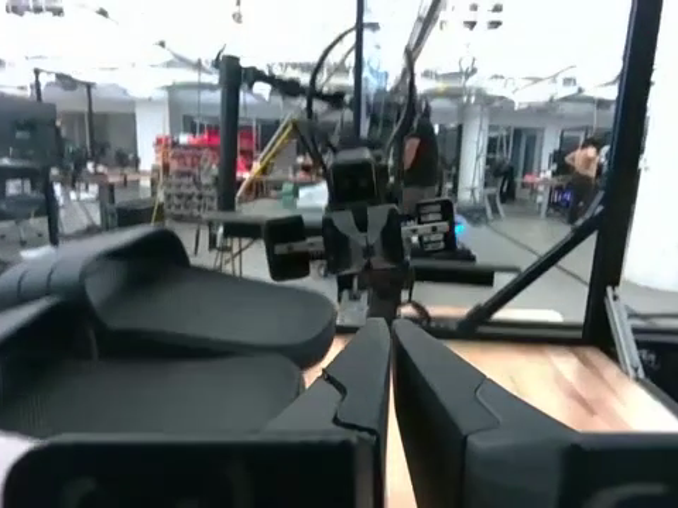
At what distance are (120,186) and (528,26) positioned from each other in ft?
13.080

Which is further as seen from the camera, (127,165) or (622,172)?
(127,165)

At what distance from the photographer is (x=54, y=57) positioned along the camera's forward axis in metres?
4.172

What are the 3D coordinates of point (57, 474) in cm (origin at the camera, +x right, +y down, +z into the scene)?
(-2.2, 1.7, 3.6)

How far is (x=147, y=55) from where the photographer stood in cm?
421.2

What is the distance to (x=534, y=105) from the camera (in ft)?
14.148

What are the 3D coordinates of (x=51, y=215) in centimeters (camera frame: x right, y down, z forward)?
(-250.4, -33.8, 401.5)

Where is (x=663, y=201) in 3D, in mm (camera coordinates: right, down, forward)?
(2402, -393, 3311)

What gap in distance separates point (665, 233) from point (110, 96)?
4.851 m

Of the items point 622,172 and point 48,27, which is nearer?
point 622,172

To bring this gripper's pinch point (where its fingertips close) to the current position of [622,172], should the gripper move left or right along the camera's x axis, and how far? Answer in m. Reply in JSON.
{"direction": "right", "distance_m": 0.416}

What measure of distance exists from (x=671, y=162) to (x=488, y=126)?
1.621m

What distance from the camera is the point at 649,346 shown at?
70.0 centimetres

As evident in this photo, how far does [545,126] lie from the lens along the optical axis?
433.9 centimetres

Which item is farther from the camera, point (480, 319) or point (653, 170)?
point (653, 170)

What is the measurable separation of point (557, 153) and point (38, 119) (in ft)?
15.679

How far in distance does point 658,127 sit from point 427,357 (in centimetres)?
399.4

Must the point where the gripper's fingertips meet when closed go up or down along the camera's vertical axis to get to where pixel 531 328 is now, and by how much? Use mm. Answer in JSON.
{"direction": "down", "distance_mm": 107}

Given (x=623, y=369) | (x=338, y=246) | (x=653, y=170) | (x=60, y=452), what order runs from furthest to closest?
(x=653, y=170) → (x=623, y=369) → (x=338, y=246) → (x=60, y=452)

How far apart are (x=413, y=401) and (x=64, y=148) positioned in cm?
505.2

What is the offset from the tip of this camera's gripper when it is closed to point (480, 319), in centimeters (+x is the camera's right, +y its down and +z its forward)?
(23.3, 9.3, 67.4)

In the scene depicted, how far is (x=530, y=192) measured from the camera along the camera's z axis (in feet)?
14.695

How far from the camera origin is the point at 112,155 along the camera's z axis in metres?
4.416

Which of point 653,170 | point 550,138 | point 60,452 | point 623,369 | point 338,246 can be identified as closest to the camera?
point 60,452

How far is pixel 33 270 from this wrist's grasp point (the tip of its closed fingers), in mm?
314

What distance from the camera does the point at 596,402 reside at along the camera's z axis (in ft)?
1.908

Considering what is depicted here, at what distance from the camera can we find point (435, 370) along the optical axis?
0.077 m
